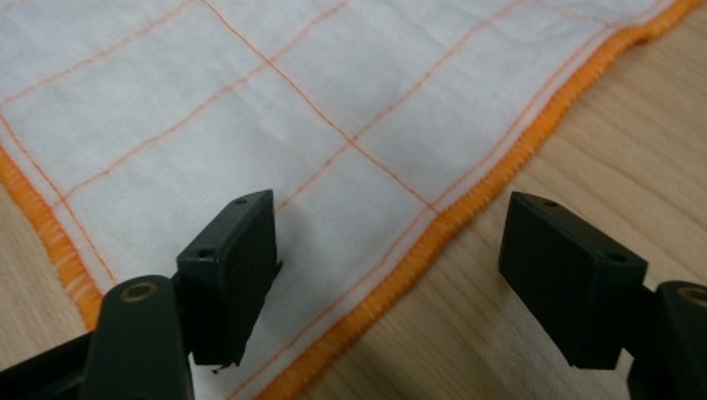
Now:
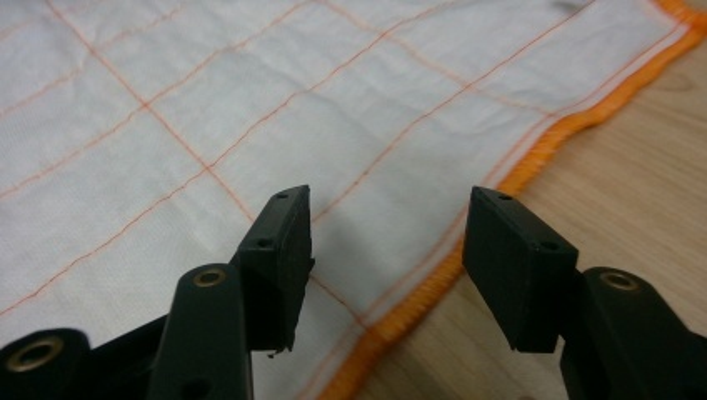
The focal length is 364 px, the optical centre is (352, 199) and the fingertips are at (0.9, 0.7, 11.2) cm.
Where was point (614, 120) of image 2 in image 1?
[665, 37]
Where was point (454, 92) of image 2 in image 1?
[513, 1]
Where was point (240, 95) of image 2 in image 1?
out of view
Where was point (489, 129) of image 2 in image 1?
[548, 37]
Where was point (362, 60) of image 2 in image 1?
out of view
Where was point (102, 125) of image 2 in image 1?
[152, 13]
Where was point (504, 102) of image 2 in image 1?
[562, 12]
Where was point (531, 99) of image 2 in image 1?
[589, 9]
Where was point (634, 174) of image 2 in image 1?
[679, 88]
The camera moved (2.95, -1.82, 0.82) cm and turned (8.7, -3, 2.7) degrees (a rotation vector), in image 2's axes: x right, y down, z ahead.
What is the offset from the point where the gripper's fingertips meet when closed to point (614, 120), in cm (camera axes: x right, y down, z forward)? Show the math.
Match in image 1: (665, 37)
Lens distortion: small
Without the rotation = (665, 37) rotated by (-8.7, 3, -2.7) degrees = (673, 79)
Disparity in x = 673 - 614 = 59 px
Pixels from centre = 673 - 352 = 321 px
Depth = (focal length · move right - pixels from centre · move ahead) / disparity = (364 · 2.95 - 321 · 0.82) / 59 = (1073.8 - 263.22) / 59 = 810.58 / 59 = 13.7 cm
Right of the camera = (x - centre x) · depth / focal length = (614 - 352) · 13.7 / 364 = 9.9 cm
Down from the camera = (y - centre y) · depth / focal length = (120 - 199) · 13.7 / 364 = -3.0 cm
Offset = (right, down, depth) - fingertips = (9.9, -3.0, 13.7) - (0.9, 0.7, 11.2) = (9.0, -3.7, 2.5) cm
Between the fingers? no
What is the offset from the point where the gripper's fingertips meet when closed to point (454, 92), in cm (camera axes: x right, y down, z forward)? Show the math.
Match in image 1: (513, 1)
Lens distortion: small
Without the rotation = (513, 1) rotated by (-8.7, 3, -2.7) degrees = (516, 57)
Disparity in x = 516 - 454 = 62 px
Pixels from centre = 516 - 352 = 164 px
Depth = (focal length · move right - pixels from centre · move ahead) / disparity = (364 · 2.95 - 164 · 0.82) / 62 = (1073.8 - 134.48) / 62 = 939.32 / 62 = 15.2 cm
Right of the camera = (x - centre x) · depth / focal length = (454 - 352) · 15.2 / 364 = 4.3 cm
Down from the camera = (y - centre y) · depth / focal length = (92 - 199) · 15.2 / 364 = -4.5 cm
Offset = (right, down, depth) - fingertips = (4.3, -4.5, 15.2) - (0.9, 0.7, 11.2) = (3.4, -5.2, 4.0) cm
Between the fingers? no
